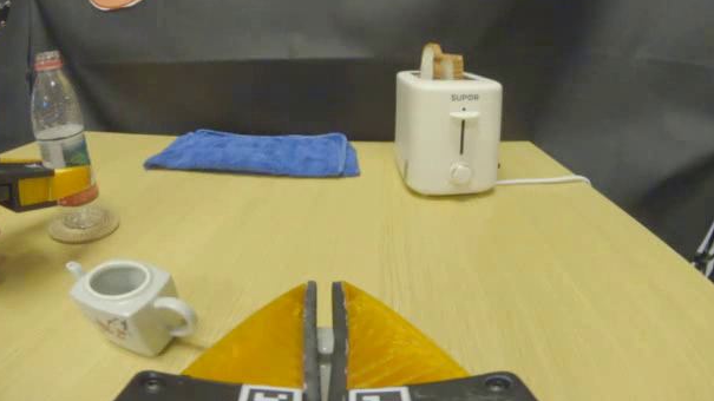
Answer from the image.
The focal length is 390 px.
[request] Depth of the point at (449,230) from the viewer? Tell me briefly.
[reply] Along the camera's viewing axis, the point at (449,230) is 410 millimeters out.
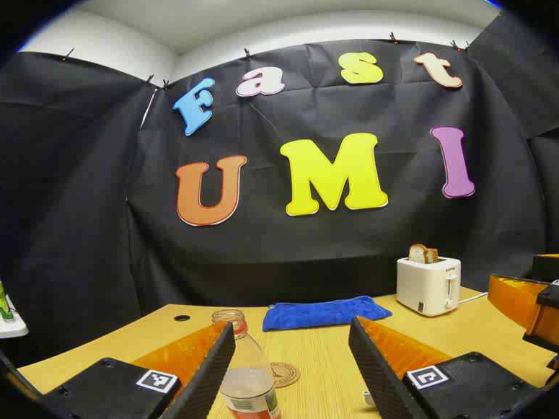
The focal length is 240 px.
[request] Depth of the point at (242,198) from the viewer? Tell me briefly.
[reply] Along the camera's viewing axis, the point at (242,198) is 779 millimeters out.
